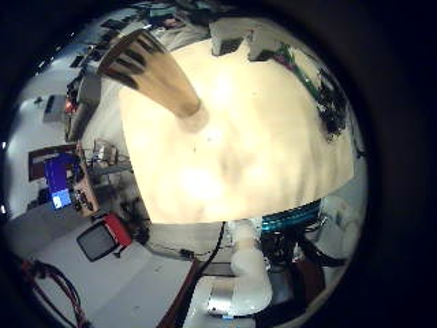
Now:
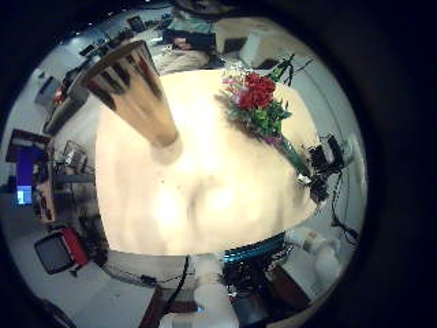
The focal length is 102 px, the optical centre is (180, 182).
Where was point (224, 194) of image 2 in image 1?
[257, 155]
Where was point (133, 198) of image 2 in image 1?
[168, 171]
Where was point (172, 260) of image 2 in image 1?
[209, 232]
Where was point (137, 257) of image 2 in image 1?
[176, 232]
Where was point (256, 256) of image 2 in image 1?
[290, 226]
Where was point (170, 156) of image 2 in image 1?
[197, 124]
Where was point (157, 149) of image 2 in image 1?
[183, 119]
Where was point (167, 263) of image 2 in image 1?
[204, 235]
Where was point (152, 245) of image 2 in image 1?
[190, 213]
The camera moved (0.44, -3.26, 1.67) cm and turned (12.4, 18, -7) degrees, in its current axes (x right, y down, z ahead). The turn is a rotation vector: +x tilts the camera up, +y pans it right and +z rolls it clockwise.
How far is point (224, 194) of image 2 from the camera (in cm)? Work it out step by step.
Match in image 1: (257, 155)
Lens distortion: too large to triangulate
Estimated depth ≈ 30.3 cm
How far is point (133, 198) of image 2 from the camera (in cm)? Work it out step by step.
Match in image 1: (168, 171)
Lens distortion: small
Without the rotation = (168, 171) rotated by (-12.4, -18, 7) degrees = (133, 190)
Parallax in y = 190 - 198 = -8 px, too small to triangulate
Estimated depth ≈ 33.6 cm
